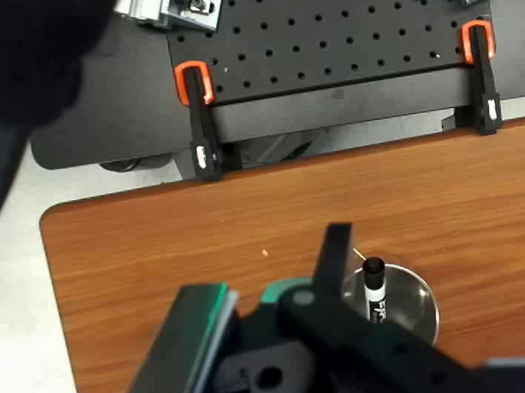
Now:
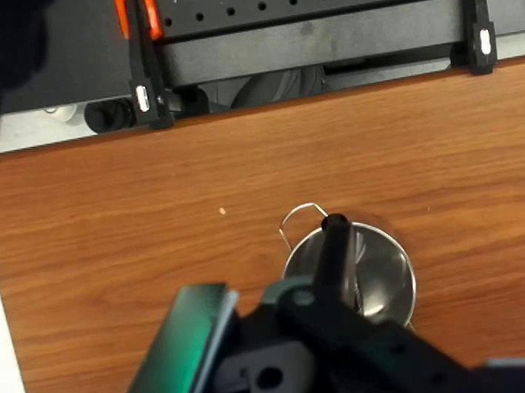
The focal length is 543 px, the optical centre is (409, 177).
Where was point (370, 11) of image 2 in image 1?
[392, 80]
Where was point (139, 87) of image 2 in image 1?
[199, 147]
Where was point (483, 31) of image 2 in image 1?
[490, 100]
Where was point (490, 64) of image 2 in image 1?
[496, 127]
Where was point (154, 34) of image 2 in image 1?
[208, 99]
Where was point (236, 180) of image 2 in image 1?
[277, 225]
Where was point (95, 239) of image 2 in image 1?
[151, 278]
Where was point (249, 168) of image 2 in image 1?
[289, 214]
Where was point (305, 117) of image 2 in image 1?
[338, 171]
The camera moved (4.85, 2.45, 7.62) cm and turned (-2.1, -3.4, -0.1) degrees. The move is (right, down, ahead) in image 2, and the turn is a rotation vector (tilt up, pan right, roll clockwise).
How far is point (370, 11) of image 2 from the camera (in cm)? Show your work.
Match in image 1: (392, 80)
Lens distortion: small
Corrected for the turn = (392, 80) rotated by (2.1, 3.4, 0.1) degrees = (424, 59)
Disparity in x = 424 - 370 = 54 px
Pixels from centre = 424 - 409 = 15 px
Depth = (focal length * move right - pixels from centre * move ahead) / disparity = (543 * 4.85 - 15 * 7.62) / 54 = (2633.55 - 114.3) / 54 = 2519.25 / 54 = 46.7 cm
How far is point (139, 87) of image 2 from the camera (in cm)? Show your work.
Match in image 1: (199, 147)
Lens distortion: small
Corrected for the turn = (199, 147) rotated by (2.1, 3.4, 0.1) degrees = (235, 127)
Disparity in x = 235 - 139 = 96 px
Pixels from centre = 235 - 409 = -174 px
Depth = (focal length * move right - pixels from centre * move ahead) / disparity = (543 * 4.85 - (-174) * 7.62) / 96 = (2633.55 - (-1325.88)) / 96 = 3959.43 / 96 = 41.2 cm
